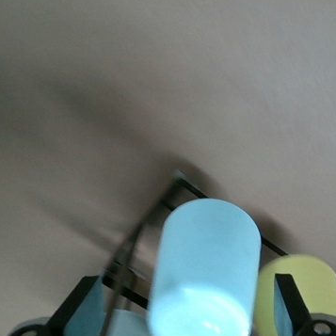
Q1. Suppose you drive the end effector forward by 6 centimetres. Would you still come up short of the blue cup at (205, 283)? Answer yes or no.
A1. no

